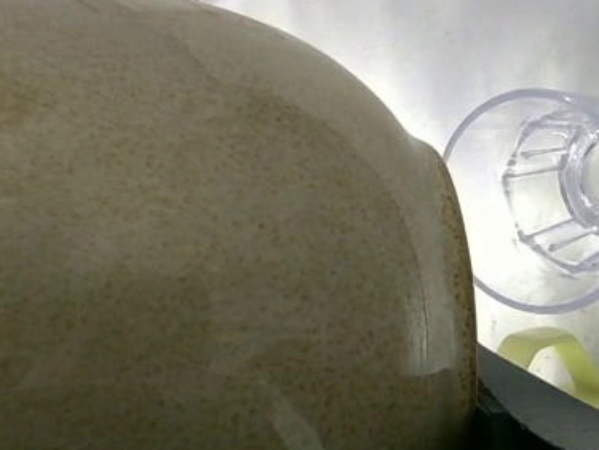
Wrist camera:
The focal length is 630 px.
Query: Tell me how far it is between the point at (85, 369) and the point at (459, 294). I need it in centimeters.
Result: Around 5.1 cm, point to point.
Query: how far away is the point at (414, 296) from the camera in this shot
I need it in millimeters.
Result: 80 mm.
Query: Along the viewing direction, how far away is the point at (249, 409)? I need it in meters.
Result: About 0.067 m from the camera.
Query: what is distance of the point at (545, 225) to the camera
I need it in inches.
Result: 12.7 in.
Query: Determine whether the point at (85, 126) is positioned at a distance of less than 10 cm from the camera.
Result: yes
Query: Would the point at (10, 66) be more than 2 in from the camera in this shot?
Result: yes
